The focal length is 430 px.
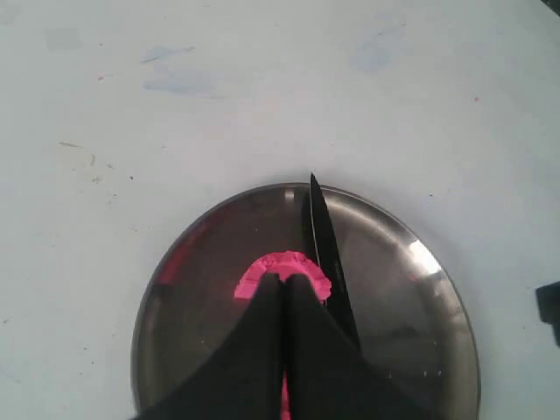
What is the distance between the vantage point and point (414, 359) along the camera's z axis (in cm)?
34.0

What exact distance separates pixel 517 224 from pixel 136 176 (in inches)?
14.27

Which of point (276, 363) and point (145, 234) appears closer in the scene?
point (276, 363)

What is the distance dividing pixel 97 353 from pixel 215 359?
0.260 metres

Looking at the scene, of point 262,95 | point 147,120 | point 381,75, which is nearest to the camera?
point 147,120

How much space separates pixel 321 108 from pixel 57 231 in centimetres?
26.8

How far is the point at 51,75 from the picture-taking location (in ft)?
1.286

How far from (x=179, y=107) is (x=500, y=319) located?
34.3 centimetres

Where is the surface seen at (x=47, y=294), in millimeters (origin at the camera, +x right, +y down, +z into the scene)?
(-162, 73, 307)

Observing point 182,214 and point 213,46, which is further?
point 213,46

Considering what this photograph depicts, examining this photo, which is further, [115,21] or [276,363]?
[115,21]

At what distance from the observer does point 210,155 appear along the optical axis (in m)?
0.389

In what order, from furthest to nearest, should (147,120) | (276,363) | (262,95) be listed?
(262,95) > (147,120) > (276,363)

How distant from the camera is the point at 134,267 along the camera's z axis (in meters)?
0.328

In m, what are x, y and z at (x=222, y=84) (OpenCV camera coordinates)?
(-0.056, -0.106, 0.432)

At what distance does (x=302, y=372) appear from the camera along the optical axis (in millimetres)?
73

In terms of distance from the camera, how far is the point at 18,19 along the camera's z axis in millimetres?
413

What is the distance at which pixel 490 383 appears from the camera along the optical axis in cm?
34.6

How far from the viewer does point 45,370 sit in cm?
28.5

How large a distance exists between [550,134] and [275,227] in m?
0.356

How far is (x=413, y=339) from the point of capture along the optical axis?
1.137 feet

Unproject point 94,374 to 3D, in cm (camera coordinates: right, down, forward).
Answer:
(-12.2, 12.3, 29.0)

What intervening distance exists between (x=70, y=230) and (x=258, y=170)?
0.527 ft
